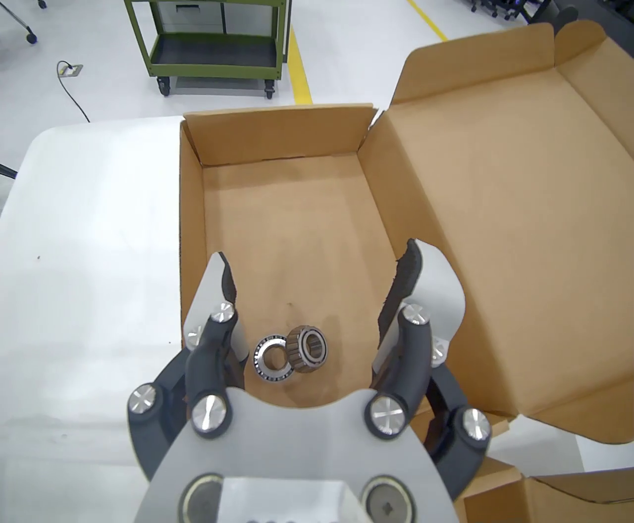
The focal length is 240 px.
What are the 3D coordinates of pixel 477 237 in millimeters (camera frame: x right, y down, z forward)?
(140, -13, 192)

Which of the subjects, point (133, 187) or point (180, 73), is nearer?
point (133, 187)

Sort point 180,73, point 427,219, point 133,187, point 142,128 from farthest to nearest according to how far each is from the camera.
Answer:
point 180,73
point 142,128
point 133,187
point 427,219

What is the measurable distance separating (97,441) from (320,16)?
7.800 ft

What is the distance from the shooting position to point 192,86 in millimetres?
1200

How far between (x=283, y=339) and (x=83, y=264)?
0.21 metres

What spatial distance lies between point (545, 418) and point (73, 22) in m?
2.74

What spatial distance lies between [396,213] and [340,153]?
119mm

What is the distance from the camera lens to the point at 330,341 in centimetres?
21.8

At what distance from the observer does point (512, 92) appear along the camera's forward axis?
0.23 metres

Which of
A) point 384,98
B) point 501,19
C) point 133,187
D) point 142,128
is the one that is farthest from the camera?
point 501,19

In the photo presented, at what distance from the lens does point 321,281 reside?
240 millimetres

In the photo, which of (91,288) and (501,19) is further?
(501,19)

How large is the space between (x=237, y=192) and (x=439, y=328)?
24.8cm

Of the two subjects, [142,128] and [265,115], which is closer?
[265,115]

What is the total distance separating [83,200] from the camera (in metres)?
0.26

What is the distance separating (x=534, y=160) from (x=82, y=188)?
474 mm

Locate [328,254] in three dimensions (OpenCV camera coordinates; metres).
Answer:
(0.019, 0.001, 0.252)

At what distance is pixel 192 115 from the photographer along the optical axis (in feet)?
0.74

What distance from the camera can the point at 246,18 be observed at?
1114mm

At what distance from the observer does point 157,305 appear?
221 mm

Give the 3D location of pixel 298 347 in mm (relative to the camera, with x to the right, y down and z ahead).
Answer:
(-9, 74, 185)

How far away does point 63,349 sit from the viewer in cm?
19.8
